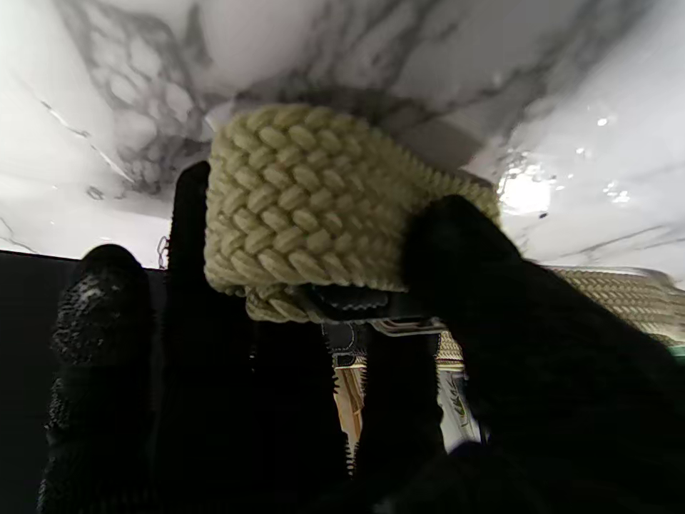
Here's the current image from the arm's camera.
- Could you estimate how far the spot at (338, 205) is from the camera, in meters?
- Somewhere near 0.074 m.
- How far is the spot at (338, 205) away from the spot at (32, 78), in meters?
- Around 0.062 m, point to point.
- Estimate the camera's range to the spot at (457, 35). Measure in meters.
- Somewhere near 0.070 m.
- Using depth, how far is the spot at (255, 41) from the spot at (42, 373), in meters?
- The distance is about 0.147 m.
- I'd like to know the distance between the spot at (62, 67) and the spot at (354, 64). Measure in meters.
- Best guess: 0.054 m.
